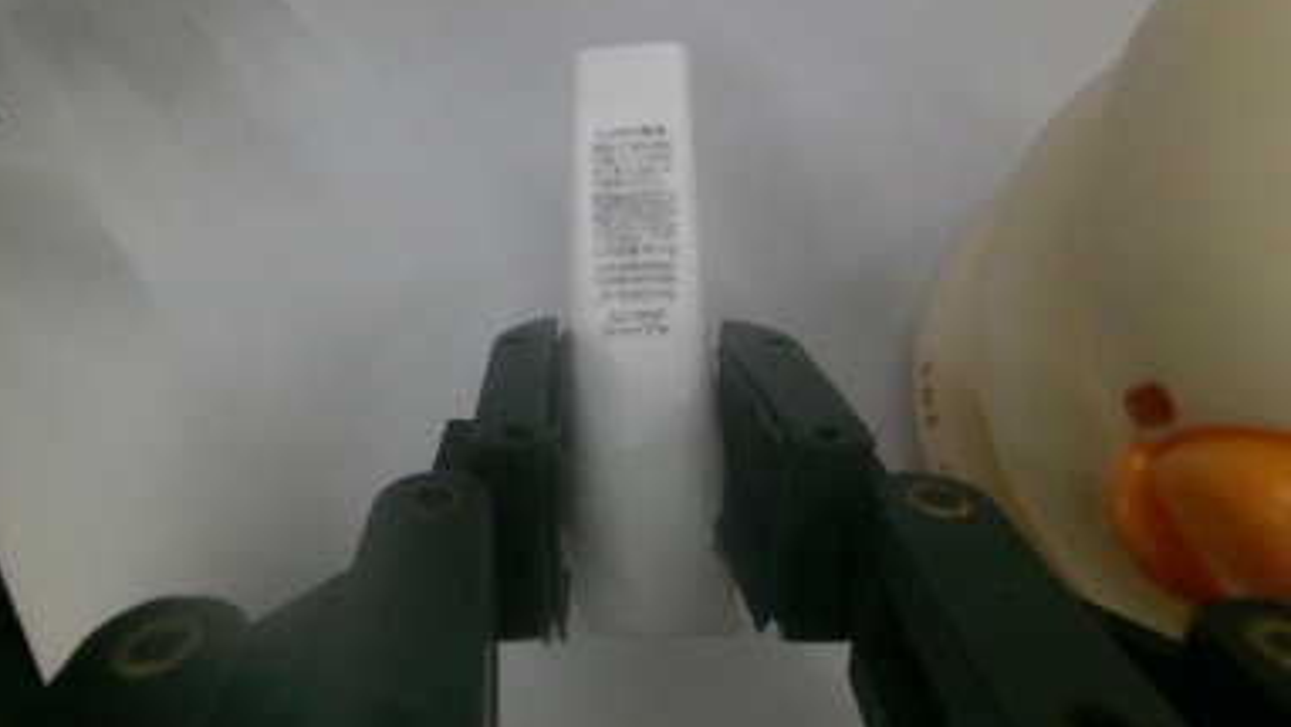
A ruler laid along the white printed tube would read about 7cm.
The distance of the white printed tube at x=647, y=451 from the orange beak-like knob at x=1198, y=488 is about 5cm.
